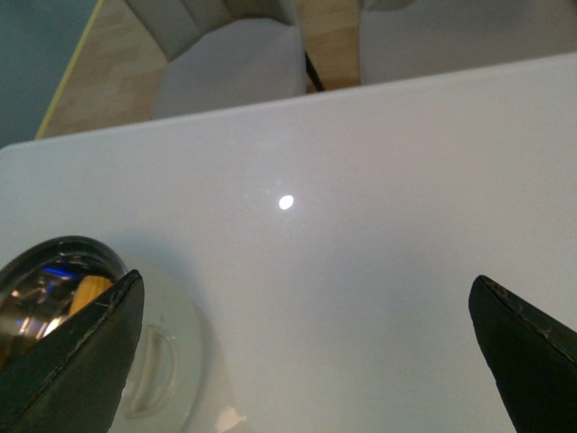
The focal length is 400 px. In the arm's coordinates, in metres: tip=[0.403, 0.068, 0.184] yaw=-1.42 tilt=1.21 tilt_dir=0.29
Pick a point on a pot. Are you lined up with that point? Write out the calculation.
Pot: pixel (56, 281)
Going straight down, the gripper lands: below the picture
Error right in the picture ≈ -0.345 m
Error up in the picture ≈ 0.156 m
Picture right, in the arm's axes = (cos(yaw), sin(yaw)) = (cos(-1.42), sin(-1.42)) = (0.150, -0.989)
Picture up, in the arm's axes = (-sin(yaw), cos(yaw)) = (0.989, 0.150)
Move = error right × picture right + error up × picture up = -0.345 × (0.150, -0.989) + 0.156 × (0.989, 0.150) = (0.103, 0.365) m
Target = tip + move = (0.403, 0.068) + (0.103, 0.365) = (0.506, 0.433) m
Length of the move = √(0.103² + 0.365²) = 0.379 m
Lined up (within 0.02 m)? 0.379 ≥ 0.02, so no
